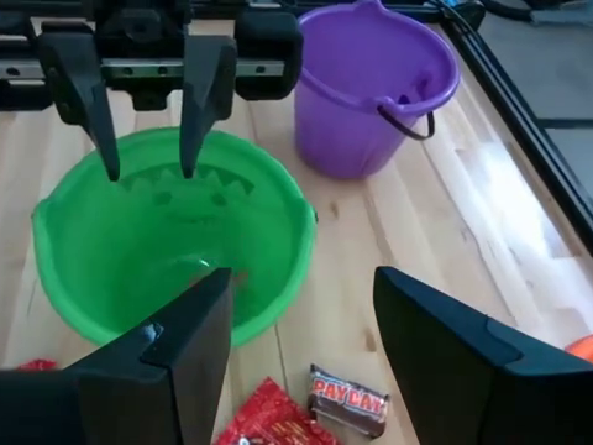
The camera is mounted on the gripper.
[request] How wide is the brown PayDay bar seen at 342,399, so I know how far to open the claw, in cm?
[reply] 3.1 cm wide.
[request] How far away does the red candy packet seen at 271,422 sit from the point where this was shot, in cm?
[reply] Looks like 31.0 cm.
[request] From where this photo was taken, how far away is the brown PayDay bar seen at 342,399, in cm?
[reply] Its depth is about 31.0 cm.
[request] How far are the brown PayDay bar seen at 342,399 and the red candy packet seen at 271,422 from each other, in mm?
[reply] About 58 mm, straight-line.
